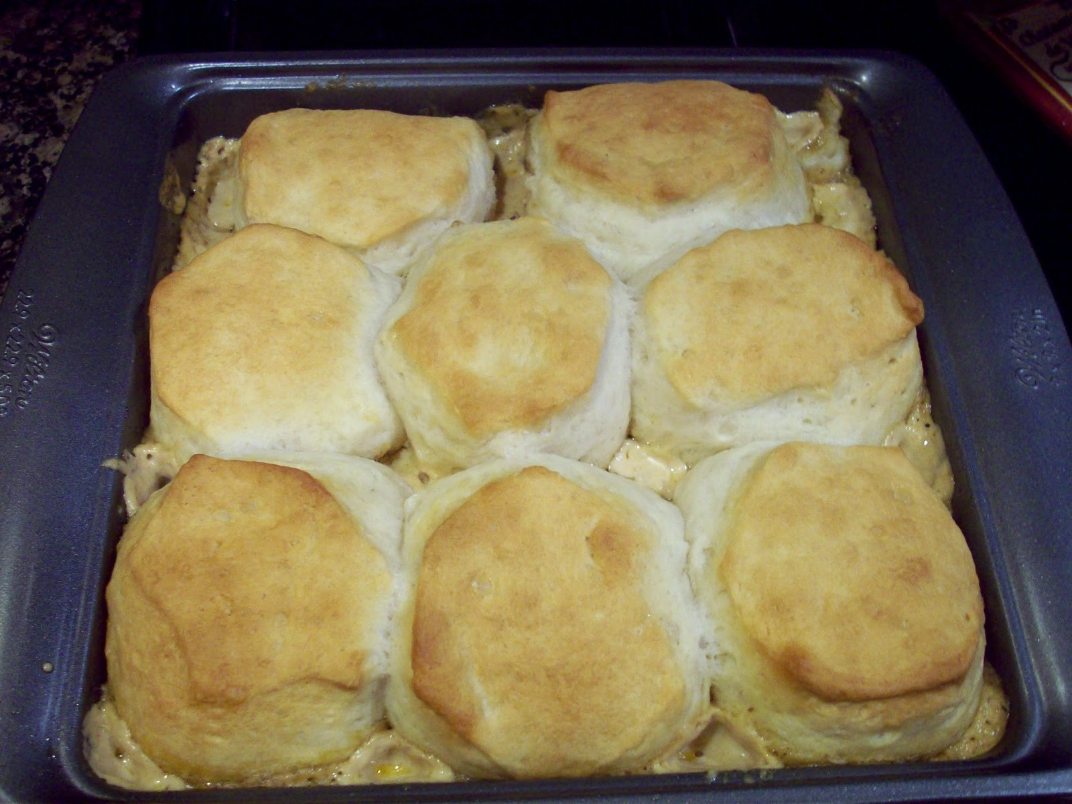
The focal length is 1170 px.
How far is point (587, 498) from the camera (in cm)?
27.9
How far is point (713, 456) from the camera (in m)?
0.303
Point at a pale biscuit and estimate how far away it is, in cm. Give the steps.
Pixel: (256, 614)
Edges: (182, 775), (330, 457)
Span in pixels = √((330 - 182)² + (775 - 457)²) = 351 px
Real span ≈ 8.1 cm
Depth = focal length × real span / span in pixels = 1170 × 8.1 / 351 = 27.0 cm
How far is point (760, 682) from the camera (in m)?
0.271
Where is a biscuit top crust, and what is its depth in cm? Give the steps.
Pixel: (543, 627)
Edges: (500, 480), (585, 773)
Span in pixels = √((585 - 500)² + (773 - 480)²) = 305 px
Real span ≈ 6.9 cm
Depth = focal length × real span / span in pixels = 1170 × 6.9 / 305 = 26.5 cm
